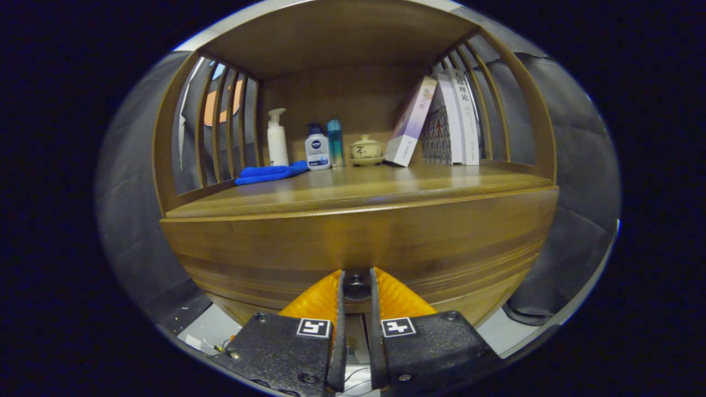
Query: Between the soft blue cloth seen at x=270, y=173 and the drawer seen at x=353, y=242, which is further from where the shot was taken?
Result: The soft blue cloth
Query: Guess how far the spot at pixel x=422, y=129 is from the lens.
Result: About 41.4 centimeters
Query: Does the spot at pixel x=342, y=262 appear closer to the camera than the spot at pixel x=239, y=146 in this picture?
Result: Yep
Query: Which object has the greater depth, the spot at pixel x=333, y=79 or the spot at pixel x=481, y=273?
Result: The spot at pixel x=333, y=79
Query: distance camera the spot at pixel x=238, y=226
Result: About 13.0 centimeters
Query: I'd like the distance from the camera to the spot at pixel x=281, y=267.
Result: About 14.3 centimeters
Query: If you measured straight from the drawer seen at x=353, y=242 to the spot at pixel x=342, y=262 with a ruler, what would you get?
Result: About 2.4 centimeters
